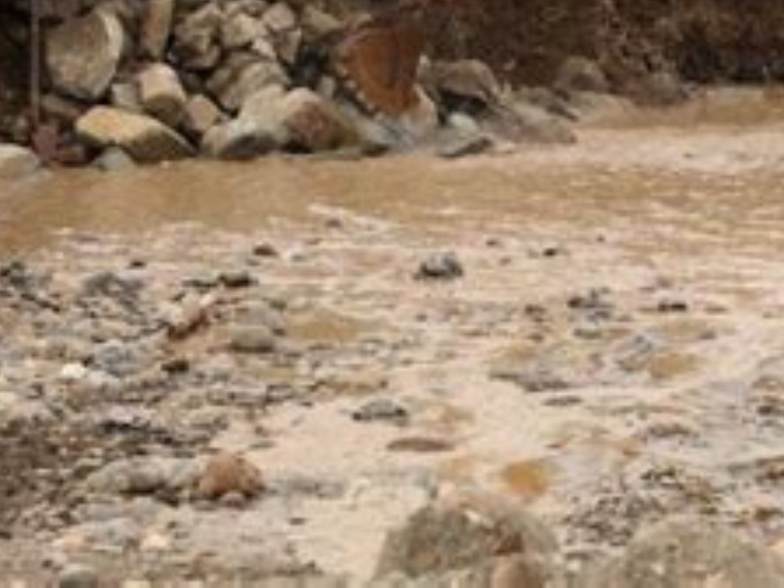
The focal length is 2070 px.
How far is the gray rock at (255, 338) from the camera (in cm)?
1086.7
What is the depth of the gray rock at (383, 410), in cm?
960.2
